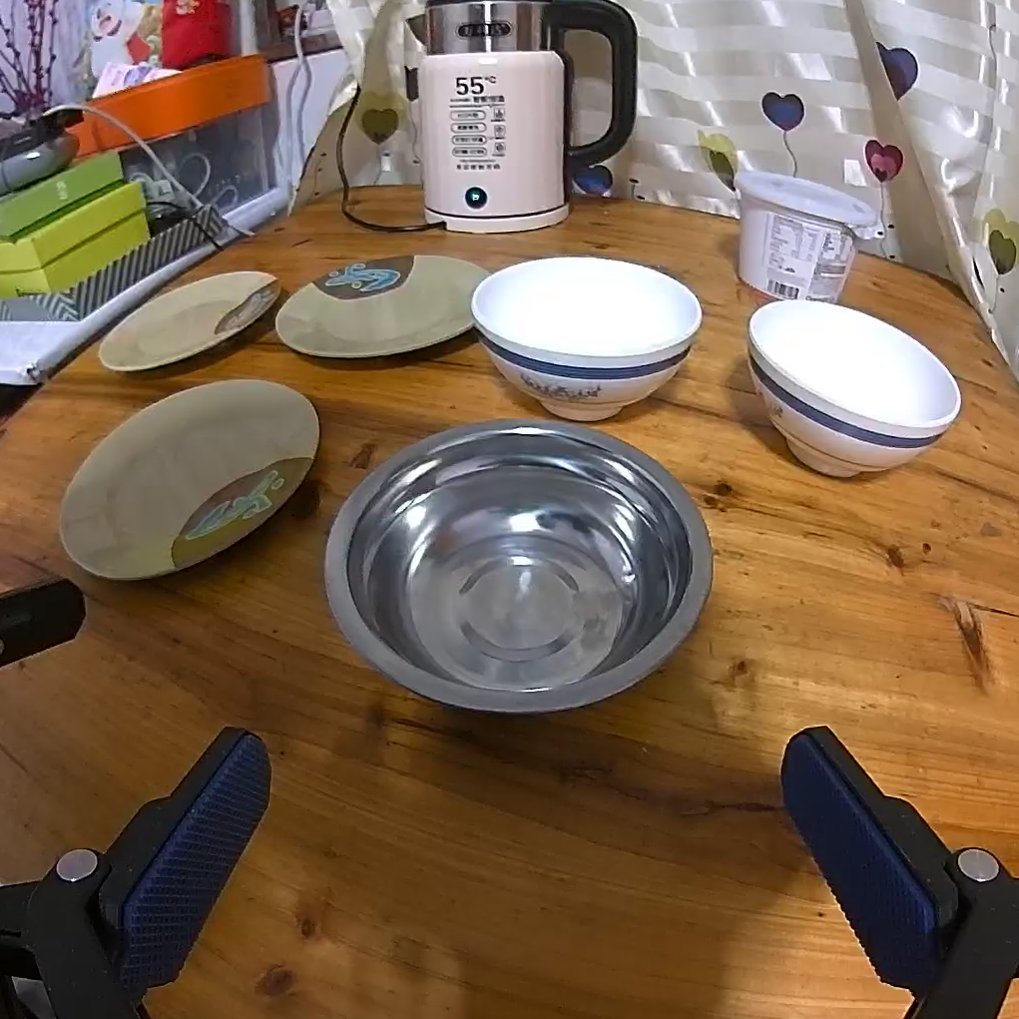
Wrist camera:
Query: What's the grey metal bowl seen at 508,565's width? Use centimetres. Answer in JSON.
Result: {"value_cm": 12.8}
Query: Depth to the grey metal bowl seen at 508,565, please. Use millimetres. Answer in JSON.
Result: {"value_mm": 245}
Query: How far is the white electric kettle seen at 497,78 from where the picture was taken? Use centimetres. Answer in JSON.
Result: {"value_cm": 40.6}
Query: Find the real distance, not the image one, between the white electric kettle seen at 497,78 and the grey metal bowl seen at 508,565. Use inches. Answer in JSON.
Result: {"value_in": 17.3}
